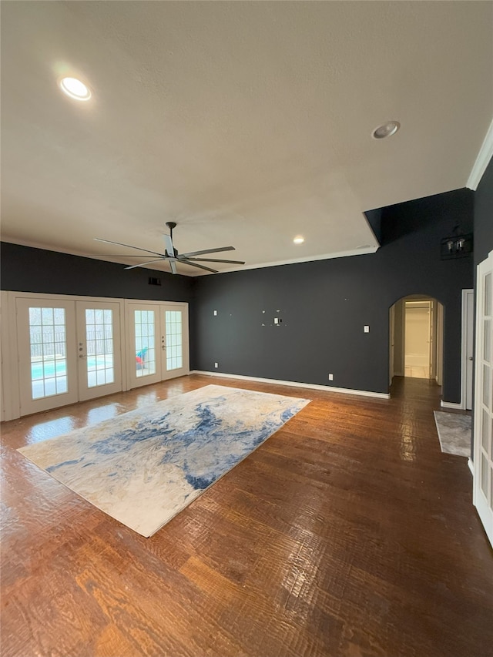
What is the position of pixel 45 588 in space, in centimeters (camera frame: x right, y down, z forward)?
(-119, 155, 152)

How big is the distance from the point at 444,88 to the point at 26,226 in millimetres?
4813

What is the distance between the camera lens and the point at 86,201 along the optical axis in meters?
2.87

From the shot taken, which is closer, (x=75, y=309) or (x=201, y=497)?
(x=201, y=497)

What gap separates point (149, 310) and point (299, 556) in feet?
19.4

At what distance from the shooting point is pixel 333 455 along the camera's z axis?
118 inches

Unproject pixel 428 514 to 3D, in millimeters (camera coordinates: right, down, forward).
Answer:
(1485, 1513, 2080)

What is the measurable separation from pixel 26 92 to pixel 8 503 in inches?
123

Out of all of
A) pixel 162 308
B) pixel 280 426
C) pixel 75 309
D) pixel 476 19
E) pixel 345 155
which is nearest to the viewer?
pixel 476 19

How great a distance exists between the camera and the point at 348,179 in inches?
97.5

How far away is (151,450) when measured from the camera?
3.13m

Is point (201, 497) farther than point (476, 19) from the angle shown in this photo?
Yes

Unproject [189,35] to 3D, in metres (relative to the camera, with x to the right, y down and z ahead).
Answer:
(-0.27, -1.37, 1.20)

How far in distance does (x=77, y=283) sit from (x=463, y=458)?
668cm

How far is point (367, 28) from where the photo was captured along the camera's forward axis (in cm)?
118

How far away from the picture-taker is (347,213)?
10.9ft

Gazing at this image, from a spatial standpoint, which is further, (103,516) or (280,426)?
(280,426)

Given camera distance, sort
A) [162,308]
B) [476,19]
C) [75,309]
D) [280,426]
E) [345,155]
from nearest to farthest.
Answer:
1. [476,19]
2. [345,155]
3. [280,426]
4. [75,309]
5. [162,308]

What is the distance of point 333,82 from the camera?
1.45 m

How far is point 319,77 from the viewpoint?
1.42 metres

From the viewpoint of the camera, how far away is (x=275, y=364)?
20.8 ft

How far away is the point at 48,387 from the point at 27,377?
0.40 m

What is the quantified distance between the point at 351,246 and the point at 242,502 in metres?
4.55
